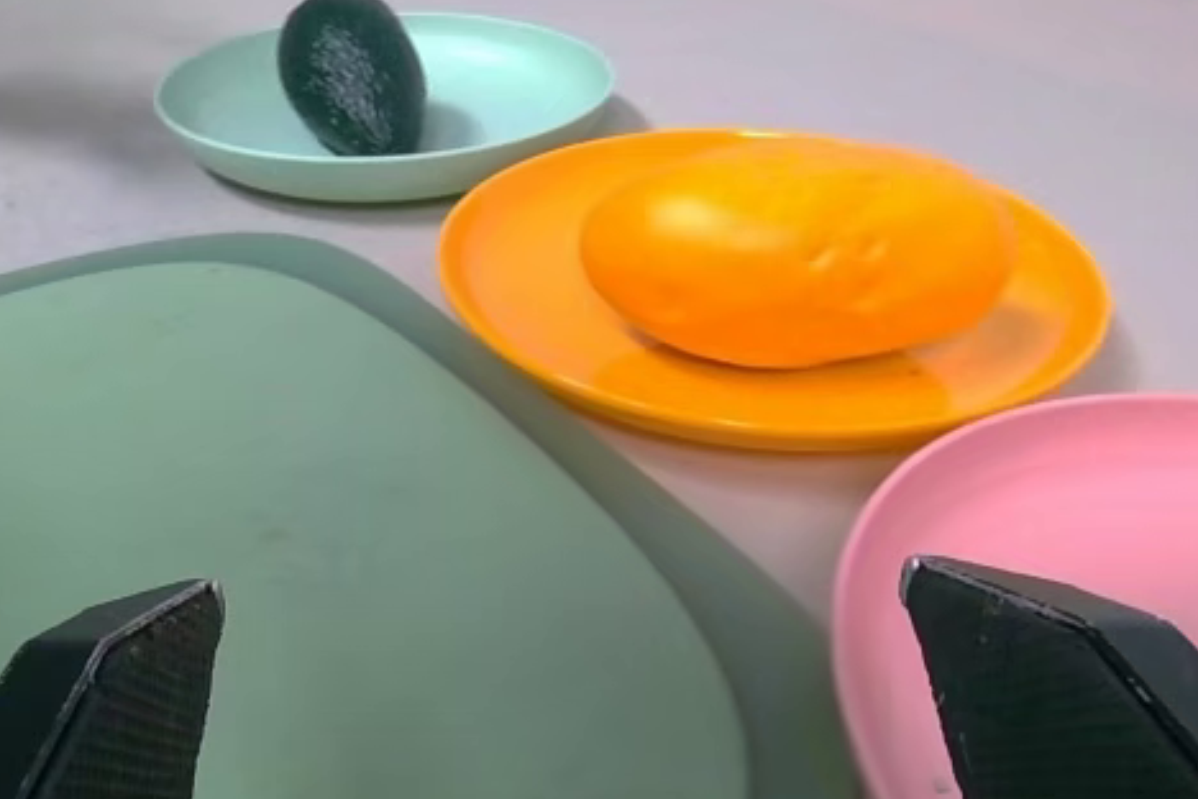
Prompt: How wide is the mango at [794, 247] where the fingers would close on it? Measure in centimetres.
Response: I'd put it at 6.0 cm.

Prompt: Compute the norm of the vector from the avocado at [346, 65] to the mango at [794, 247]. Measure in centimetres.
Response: roughly 20.5 cm

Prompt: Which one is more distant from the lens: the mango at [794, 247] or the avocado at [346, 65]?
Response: The avocado is the farther one.

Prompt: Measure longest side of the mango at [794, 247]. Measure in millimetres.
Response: About 109 mm, I think.

